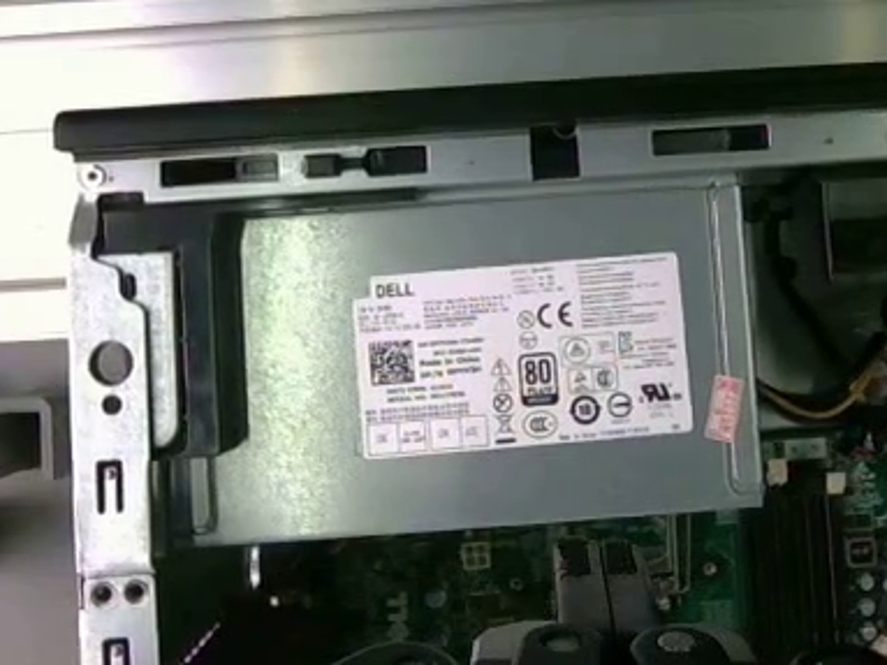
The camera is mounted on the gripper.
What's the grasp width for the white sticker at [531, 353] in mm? 42 mm
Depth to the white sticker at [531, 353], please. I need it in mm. 216 mm
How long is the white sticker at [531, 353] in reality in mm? 77 mm
